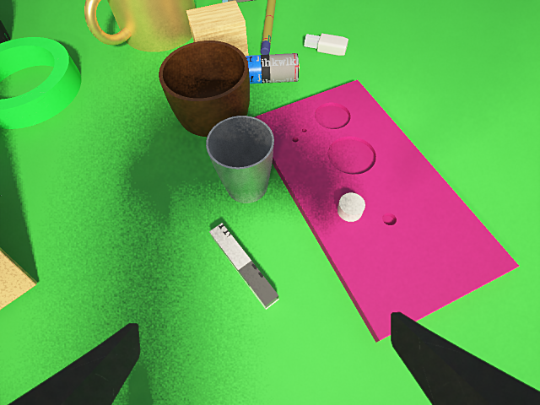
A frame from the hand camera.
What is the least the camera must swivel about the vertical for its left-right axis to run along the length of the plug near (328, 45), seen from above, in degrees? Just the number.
18

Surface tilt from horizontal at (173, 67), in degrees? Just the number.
89

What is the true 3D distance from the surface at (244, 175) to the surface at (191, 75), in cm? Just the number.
15.1

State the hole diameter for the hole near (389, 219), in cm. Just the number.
1.0

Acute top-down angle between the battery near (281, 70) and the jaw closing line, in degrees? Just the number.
0

